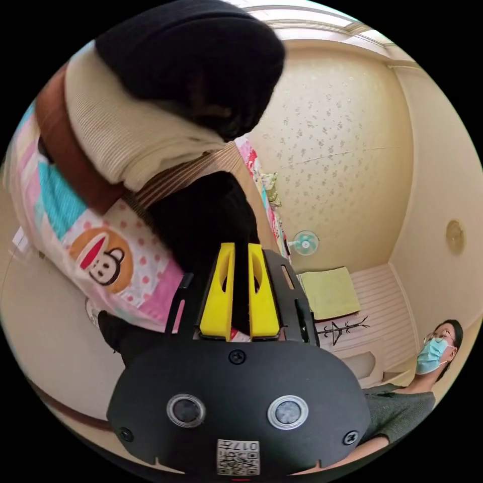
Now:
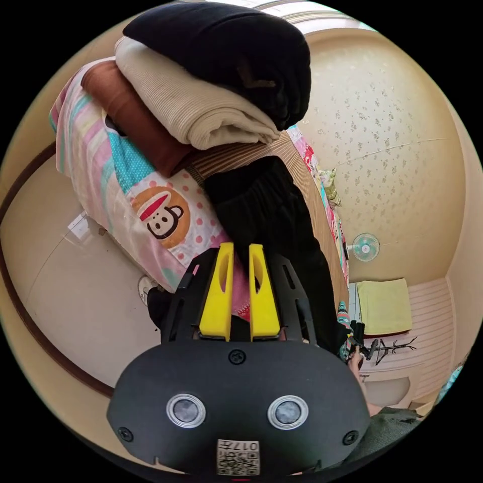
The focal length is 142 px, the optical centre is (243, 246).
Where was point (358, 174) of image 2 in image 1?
[299, 178]
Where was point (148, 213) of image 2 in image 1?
[88, 260]
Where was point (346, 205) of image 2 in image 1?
[286, 206]
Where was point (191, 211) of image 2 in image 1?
[133, 250]
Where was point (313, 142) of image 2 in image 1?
[258, 146]
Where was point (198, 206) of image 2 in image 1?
[140, 243]
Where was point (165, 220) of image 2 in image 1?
[107, 266]
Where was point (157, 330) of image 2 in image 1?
[115, 352]
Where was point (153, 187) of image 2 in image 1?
[88, 230]
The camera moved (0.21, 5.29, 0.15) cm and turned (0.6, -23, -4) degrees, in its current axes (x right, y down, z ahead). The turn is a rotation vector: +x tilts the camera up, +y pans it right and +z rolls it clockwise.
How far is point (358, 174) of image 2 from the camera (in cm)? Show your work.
Match in image 1: (299, 178)
Lens distortion: too large to triangulate
Estimated depth ≈ 135.4 cm
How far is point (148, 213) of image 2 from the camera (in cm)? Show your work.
Match in image 1: (88, 260)
Lens distortion: too large to triangulate
Estimated depth ≈ 16.6 cm
